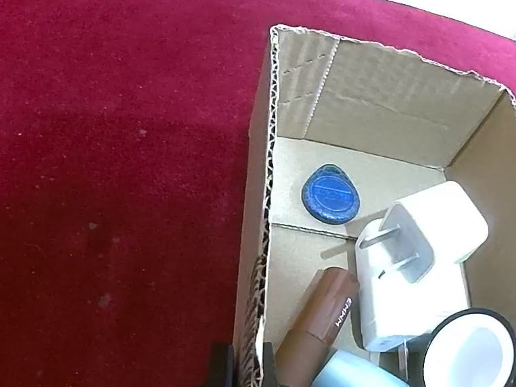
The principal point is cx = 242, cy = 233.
Provide the 3D position vector of the blue key fob in the camera's frame, axes x right, y down, z forward, in mm. [42, -23, 187]
